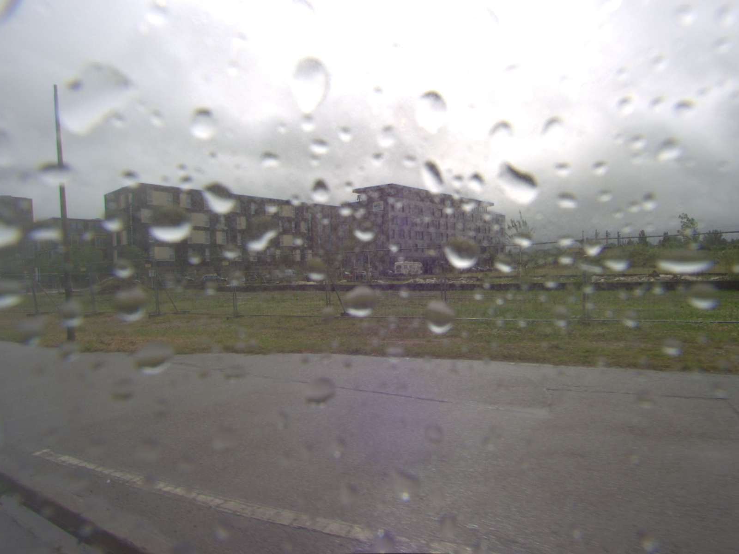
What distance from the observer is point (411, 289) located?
3260 centimetres

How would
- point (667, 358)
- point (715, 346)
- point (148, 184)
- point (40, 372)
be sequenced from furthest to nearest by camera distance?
point (148, 184), point (40, 372), point (715, 346), point (667, 358)

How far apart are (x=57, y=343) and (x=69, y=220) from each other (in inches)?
104

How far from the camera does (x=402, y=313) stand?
13795 mm

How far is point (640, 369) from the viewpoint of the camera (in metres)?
5.57

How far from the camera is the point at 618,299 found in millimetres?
18196

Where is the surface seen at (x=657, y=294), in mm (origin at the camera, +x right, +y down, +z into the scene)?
(13763, 806, 20825)

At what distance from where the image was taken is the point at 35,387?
255 inches

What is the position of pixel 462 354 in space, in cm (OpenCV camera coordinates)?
(148, 118, 709)

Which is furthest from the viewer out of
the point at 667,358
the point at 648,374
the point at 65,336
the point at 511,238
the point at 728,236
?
the point at 511,238

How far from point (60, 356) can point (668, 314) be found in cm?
1381

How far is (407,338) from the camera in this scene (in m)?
9.68

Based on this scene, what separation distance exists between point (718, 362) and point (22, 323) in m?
19.0

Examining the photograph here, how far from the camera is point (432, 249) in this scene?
12.1m

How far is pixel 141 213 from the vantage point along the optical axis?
7692cm

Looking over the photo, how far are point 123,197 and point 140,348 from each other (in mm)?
84534

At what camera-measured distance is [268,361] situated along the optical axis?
7567 mm

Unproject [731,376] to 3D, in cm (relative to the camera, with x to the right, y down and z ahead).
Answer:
(425, 112, 505)

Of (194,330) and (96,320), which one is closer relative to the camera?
(194,330)

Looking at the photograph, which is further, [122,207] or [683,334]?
[122,207]

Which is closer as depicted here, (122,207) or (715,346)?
(715,346)

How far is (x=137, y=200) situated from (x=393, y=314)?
75.5 m

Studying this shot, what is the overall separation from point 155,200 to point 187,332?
247 ft
